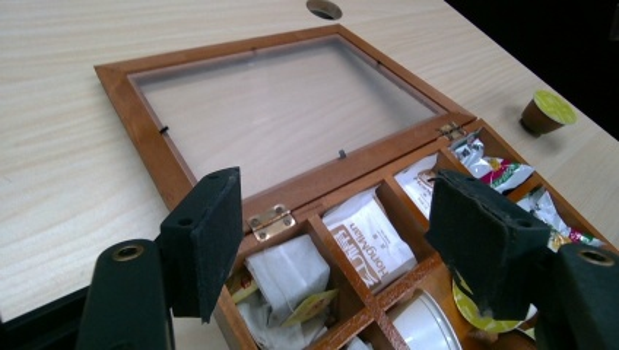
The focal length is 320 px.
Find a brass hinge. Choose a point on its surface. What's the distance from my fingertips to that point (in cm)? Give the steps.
Where the fingertips would meet: at (336, 196), depth ≈ 11.4 cm
Brass hinge: at (273, 222), depth ≈ 17.5 cm
Forward = object depth - fingertip depth = 17.5 - 11.4 = 6.1 cm
Right of the fingertips ≈ -2.9 cm
Down from the fingertips ≈ 1.9 cm
Straight-line distance = √(forward² + right² + down²) = √(6.1² + (-2.9)² + 1.9²) = 7.0 cm
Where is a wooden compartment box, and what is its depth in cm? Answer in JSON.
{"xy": [224, 105], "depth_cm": 27.7}
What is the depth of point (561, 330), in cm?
5.4
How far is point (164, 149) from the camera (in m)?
0.200
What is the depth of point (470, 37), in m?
0.478
